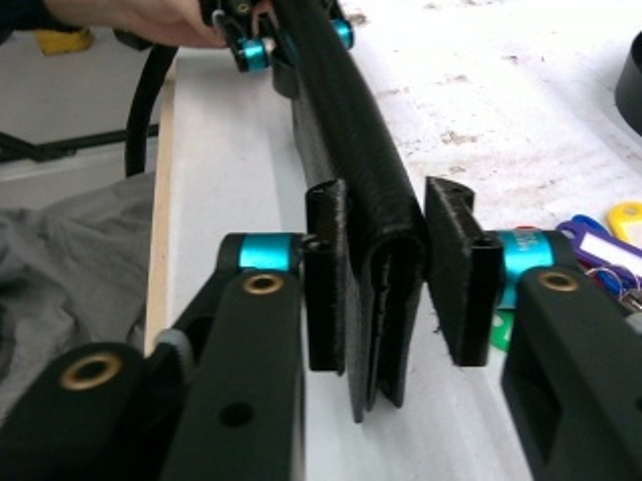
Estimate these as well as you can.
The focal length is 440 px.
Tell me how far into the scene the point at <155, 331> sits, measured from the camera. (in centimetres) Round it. About 20 cm
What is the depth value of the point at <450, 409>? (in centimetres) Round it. About 15 cm
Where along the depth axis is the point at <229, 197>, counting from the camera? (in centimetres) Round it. About 25 cm
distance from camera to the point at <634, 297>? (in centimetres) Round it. About 16 cm
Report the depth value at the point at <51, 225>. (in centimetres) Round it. About 37 cm
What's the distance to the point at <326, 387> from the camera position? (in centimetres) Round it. About 17 cm
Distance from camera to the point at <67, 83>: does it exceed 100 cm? Yes
